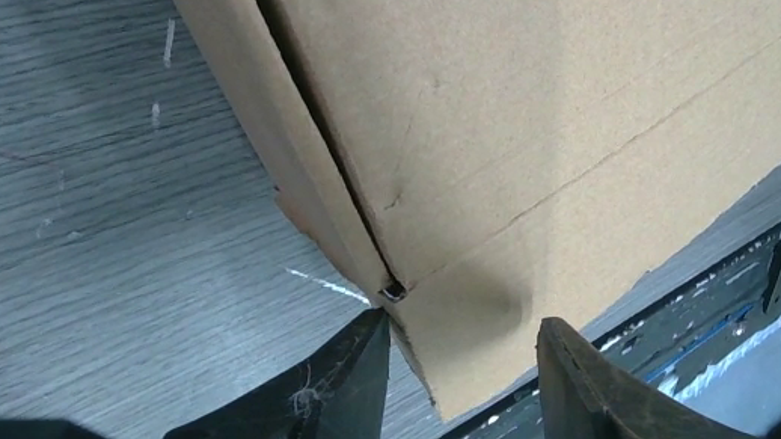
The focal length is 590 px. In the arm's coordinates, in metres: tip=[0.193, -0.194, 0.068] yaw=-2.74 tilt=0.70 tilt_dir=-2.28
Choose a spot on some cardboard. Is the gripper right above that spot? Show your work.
Cardboard: at (501, 91)
Going straight down, the gripper lands at: (457, 316)
Error right in the image ~ 0.004 m
Error up in the image ~ 0.060 m
Image right, in the arm's axes = (cos(yaw), sin(yaw)) = (cos(-2.74), sin(-2.74)) = (-0.920, -0.391)
Image up, in the arm's axes = (-sin(yaw), cos(yaw)) = (0.391, -0.920)
Move = error right * image right + error up * image up = 0.004 * (-0.920, -0.391) + 0.060 * (0.391, -0.920) = (0.020, -0.057) m
Goal = tip + move = (0.193, -0.194) + (0.020, -0.057) = (0.213, -0.251) m
Distance to move = sqrt(0.020**2 + (-0.057)**2) = 0.060 m
Lined up (within 0.02 m)? 0.060 >= 0.02, so no
